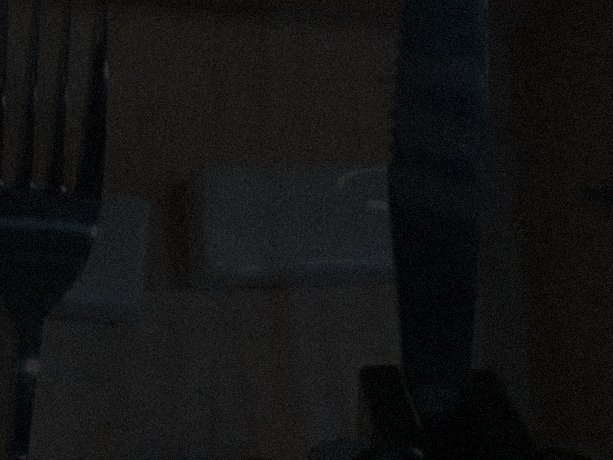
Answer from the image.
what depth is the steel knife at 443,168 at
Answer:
172 millimetres
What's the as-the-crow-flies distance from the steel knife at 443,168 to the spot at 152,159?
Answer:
148 millimetres
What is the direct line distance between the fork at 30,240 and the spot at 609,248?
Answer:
150 millimetres
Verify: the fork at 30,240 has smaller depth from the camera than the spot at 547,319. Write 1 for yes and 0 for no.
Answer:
1
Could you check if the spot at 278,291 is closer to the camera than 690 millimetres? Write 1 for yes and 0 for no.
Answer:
1
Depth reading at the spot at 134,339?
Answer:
288 millimetres
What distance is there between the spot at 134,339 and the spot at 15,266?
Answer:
40 millimetres
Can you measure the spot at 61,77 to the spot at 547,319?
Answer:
152 millimetres
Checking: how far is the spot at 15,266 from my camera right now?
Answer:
266 millimetres
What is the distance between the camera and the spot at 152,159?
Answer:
304 millimetres
